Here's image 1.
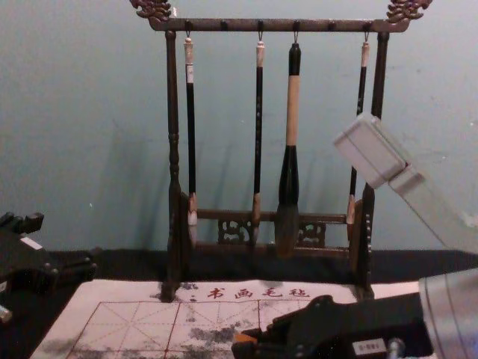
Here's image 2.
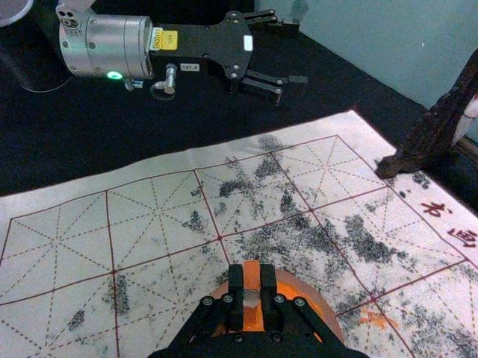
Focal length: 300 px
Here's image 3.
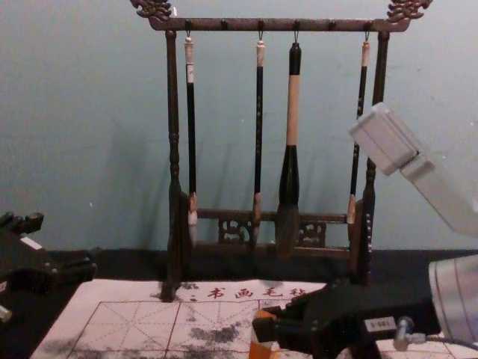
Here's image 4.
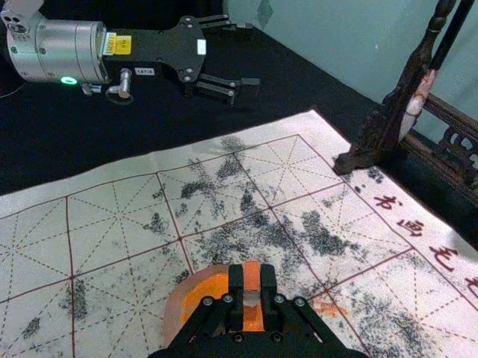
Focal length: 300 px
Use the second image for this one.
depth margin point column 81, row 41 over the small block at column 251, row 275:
103 millimeters
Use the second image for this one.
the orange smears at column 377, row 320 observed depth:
225 millimeters
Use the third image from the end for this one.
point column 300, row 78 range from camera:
267 millimeters
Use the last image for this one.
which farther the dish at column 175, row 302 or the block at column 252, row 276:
the dish
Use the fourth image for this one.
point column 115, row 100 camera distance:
301 millimeters
